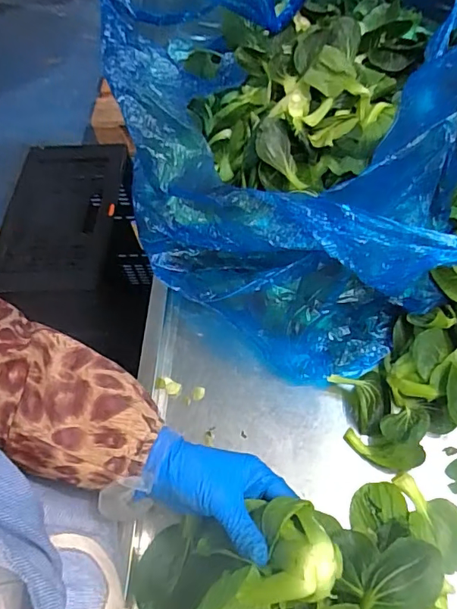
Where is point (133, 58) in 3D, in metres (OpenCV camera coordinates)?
(-0.092, -0.243, 0.491)

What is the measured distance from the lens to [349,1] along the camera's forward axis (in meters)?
0.663

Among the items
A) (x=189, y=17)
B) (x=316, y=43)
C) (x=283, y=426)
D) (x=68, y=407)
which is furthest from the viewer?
(x=189, y=17)

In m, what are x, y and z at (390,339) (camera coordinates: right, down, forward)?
(0.173, 0.039, 0.483)

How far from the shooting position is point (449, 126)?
31.9cm

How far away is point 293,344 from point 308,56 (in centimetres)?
30.5

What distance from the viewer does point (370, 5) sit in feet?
1.991

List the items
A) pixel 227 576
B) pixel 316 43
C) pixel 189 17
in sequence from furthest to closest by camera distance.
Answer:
pixel 189 17
pixel 316 43
pixel 227 576

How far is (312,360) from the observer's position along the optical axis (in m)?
0.480

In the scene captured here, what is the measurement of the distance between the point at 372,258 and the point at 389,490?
0.718 ft

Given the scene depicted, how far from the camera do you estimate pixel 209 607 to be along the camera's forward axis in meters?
0.315

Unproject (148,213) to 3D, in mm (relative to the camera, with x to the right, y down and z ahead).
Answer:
(-88, -102, 554)

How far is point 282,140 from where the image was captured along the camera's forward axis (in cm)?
50.2

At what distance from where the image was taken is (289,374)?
483 mm

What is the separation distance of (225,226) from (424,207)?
17.3 centimetres

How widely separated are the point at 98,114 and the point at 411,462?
177.3 centimetres

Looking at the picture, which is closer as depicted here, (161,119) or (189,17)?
(161,119)

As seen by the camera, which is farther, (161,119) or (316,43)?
(316,43)

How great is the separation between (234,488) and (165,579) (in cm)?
11.2

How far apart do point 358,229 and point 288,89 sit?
25.0 cm

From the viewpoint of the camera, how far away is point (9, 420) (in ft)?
1.101

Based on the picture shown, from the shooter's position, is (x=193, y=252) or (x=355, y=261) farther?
(x=193, y=252)

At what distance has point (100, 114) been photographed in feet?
6.028
